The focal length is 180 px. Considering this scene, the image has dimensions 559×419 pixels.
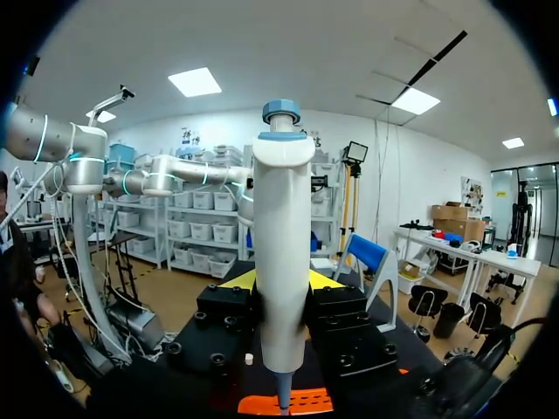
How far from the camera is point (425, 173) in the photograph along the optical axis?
2691 millimetres

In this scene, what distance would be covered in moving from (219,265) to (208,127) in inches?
87.12

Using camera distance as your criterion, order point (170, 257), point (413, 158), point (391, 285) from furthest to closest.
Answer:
point (413, 158), point (170, 257), point (391, 285)

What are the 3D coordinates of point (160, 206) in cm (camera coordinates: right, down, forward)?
(-195.2, 3.8, 245.5)

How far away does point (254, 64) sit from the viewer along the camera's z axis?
1.628m

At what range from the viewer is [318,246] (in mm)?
2269

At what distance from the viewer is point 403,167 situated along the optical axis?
270.5cm

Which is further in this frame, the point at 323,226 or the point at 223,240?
the point at 323,226

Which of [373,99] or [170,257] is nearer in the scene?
[373,99]

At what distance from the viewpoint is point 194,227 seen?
7.392 ft

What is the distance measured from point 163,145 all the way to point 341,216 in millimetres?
3219

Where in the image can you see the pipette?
(281, 219)

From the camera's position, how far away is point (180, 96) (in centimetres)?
214.6

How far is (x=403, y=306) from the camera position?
5.037ft

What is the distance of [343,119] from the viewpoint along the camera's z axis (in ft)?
8.887

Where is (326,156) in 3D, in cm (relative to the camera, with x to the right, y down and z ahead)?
(65.3, -72.4, 270.2)

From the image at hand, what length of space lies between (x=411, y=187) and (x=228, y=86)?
3.374 metres

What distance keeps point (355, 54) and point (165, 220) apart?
123.21 inches
